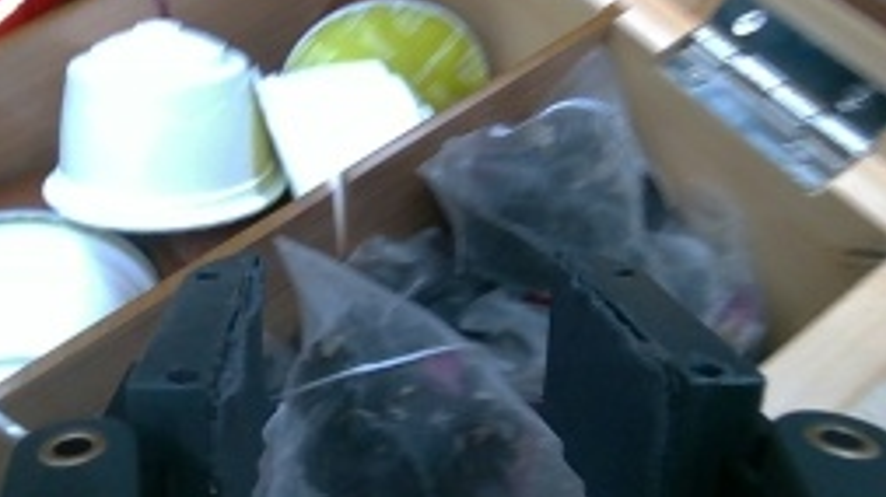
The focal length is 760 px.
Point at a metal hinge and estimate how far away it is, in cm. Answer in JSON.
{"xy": [810, 110], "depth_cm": 13.9}
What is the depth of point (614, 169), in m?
0.14
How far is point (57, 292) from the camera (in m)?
0.15
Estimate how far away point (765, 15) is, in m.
0.14
